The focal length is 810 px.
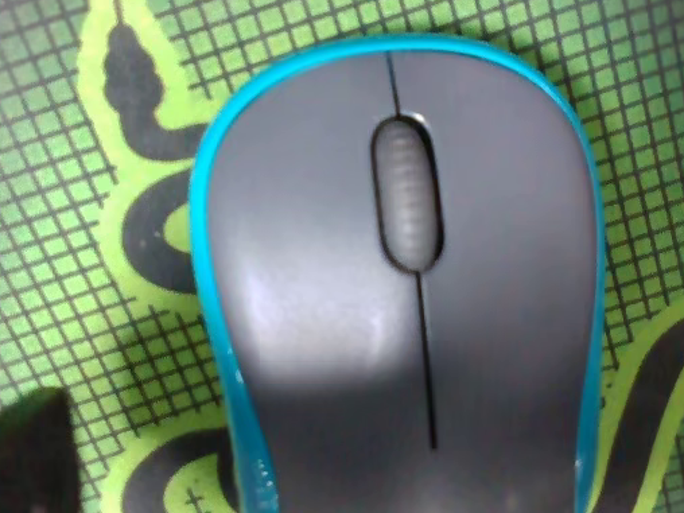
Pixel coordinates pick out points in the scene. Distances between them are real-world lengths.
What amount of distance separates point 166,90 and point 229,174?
0.022 metres

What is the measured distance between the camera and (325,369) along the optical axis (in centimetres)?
10.6

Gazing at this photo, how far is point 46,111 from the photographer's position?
121 millimetres

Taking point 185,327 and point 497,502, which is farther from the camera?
point 185,327

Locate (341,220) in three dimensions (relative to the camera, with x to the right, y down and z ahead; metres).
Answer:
(0.000, -0.005, 0.106)

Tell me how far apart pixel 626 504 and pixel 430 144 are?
0.190 feet

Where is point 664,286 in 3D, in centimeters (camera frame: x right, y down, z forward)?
(5.5, 0.5, 13.9)

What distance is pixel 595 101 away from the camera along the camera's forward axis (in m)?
0.128

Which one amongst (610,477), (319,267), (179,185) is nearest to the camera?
(319,267)

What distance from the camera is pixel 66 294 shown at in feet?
0.429

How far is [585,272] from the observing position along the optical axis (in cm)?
11.1

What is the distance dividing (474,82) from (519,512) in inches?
2.31

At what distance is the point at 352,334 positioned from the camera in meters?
0.106

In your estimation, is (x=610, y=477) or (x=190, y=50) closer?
(x=190, y=50)

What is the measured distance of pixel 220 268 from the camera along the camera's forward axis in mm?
107

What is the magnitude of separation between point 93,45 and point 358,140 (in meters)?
0.042

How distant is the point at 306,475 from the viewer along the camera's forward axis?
0.109 meters

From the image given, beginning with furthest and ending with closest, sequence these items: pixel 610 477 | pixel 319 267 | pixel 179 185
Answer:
pixel 610 477 > pixel 179 185 > pixel 319 267

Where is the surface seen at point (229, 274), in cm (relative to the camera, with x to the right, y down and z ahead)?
(-1.5, 0.2, 10.7)

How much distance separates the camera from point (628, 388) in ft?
0.475

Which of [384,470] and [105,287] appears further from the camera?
[105,287]

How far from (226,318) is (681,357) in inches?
3.28

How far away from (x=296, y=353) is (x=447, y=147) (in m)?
0.034
